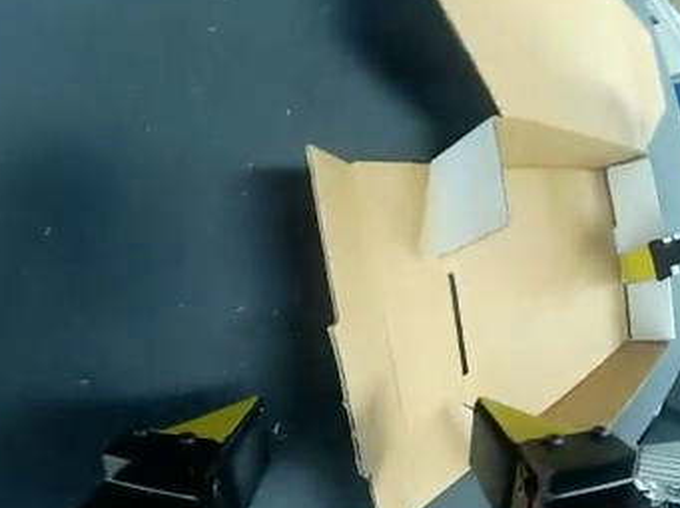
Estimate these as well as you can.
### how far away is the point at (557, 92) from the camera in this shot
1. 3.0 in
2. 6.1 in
2

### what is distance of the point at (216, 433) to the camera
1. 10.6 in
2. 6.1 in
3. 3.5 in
3

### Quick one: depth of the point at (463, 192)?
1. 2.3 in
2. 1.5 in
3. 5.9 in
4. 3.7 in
3

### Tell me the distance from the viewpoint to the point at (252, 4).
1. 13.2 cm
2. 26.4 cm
1

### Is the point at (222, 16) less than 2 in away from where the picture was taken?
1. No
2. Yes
1

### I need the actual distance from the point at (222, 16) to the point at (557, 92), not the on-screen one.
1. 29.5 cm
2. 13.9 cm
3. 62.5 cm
2

